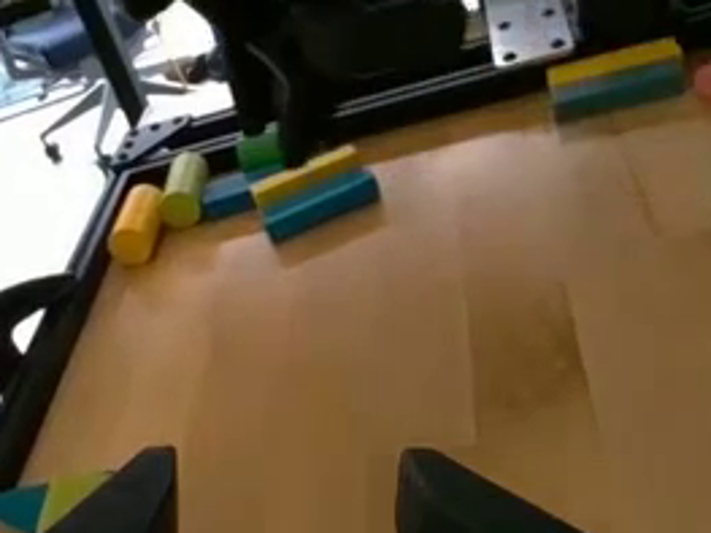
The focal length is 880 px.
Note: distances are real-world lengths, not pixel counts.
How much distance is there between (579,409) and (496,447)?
0.04m

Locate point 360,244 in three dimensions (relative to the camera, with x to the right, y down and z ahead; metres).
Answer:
(0.001, -0.012, 0.539)

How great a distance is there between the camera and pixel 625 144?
548mm

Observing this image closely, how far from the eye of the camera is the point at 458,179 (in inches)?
22.38

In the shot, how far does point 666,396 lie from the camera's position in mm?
386

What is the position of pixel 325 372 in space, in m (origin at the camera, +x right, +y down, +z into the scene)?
(-0.017, 0.054, 0.453)

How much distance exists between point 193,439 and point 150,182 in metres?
0.30

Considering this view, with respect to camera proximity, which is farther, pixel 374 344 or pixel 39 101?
pixel 39 101

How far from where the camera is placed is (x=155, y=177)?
67.5cm

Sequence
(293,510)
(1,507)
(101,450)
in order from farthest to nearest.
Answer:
(101,450) > (293,510) > (1,507)

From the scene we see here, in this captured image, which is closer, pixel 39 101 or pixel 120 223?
pixel 120 223

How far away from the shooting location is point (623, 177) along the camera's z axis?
20.59 inches

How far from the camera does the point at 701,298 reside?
0.43 m

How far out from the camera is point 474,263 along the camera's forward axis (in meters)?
0.49

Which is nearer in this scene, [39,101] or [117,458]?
[117,458]

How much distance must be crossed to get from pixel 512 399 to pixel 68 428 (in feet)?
0.78

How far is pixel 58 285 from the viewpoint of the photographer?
1.792 feet

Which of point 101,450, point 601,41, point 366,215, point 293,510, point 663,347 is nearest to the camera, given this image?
point 293,510

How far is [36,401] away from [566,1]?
0.46 m

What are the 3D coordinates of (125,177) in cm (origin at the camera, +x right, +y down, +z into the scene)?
(-18.1, -7.0, 67.5)

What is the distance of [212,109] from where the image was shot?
73.1 centimetres

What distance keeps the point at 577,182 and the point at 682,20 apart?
157 millimetres

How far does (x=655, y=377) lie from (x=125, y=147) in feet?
1.54
